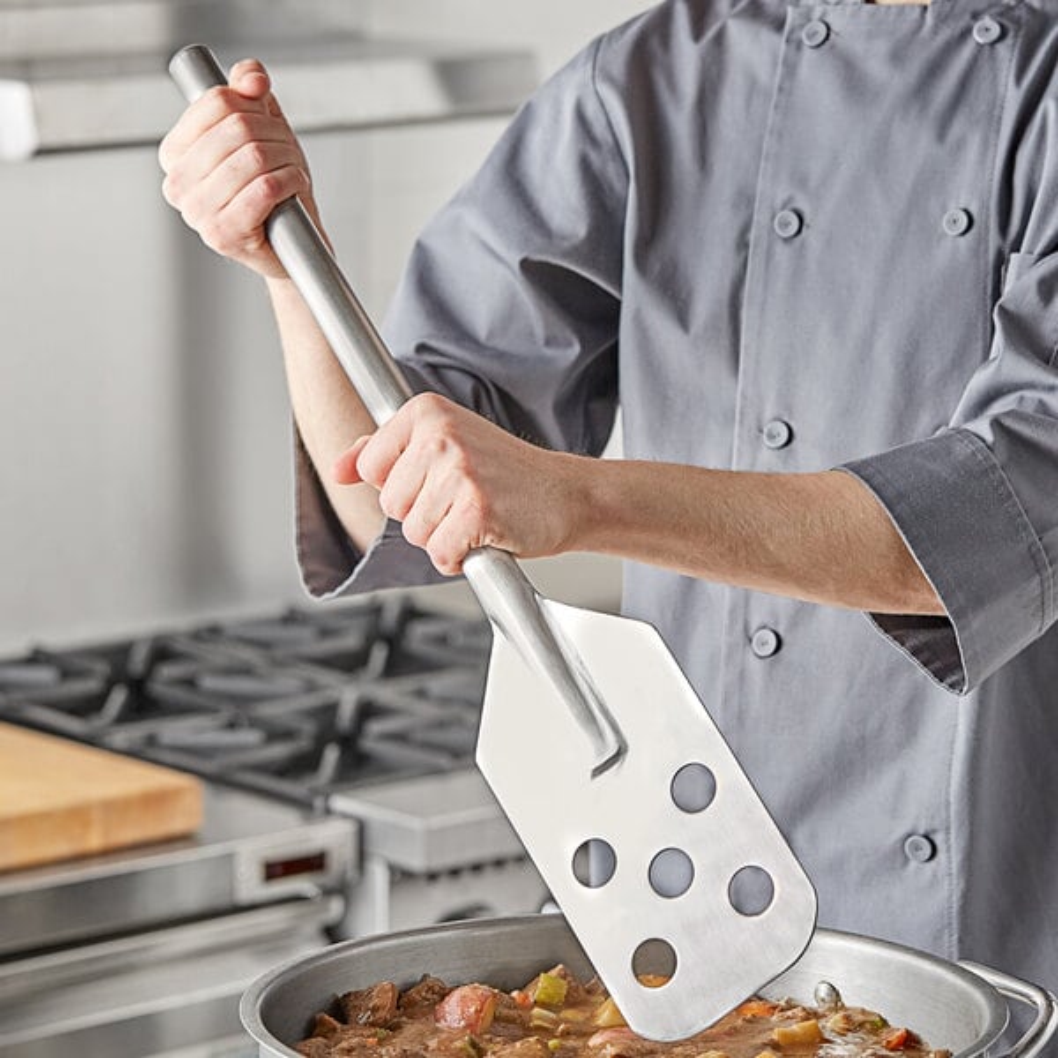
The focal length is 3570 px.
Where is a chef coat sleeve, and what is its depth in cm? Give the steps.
Pixel: (503, 311)
Edge pixels: (360, 591), (598, 41)
Span in pixels = √((598 − 360)² + (591 − 41)²) = 599 px
Physical span ≈ 46.6 cm
Distance = focal length × physical span / span in pixels = 3570 × 46.6 / 599 = 277.7 cm
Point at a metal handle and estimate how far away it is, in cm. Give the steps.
Pixel: (381, 404)
Edge pixels: (180, 50), (609, 764)
Span in pixels = √((609 − 180)² + (764 − 50)²) = 833 px
Physical span ≈ 53.1 cm
Distance = focal length × physical span / span in pixels = 3570 × 53.1 / 833 = 227.6 cm
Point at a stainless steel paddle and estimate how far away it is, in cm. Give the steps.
Pixel: (593, 743)
Edge pixels: (184, 52), (741, 997)
Span in pixels = √((741 − 184)² + (997 − 52)²) = 1097 px
Physical span ≈ 67.5 cm
Distance = focal length × physical span / span in pixels = 3570 × 67.5 / 1097 = 219.7 cm
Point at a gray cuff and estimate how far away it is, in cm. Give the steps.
Pixel: (961, 554)
Edge pixels: (930, 438), (990, 674)
Span in pixels = √((990 − 930)² + (674 − 438)²) = 244 px
Physical span ≈ 16.1 cm
Distance = focal length × physical span / span in pixels = 3570 × 16.1 / 244 = 235.6 cm
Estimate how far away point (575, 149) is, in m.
2.747
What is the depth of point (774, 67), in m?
2.696
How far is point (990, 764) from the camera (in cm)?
261.4
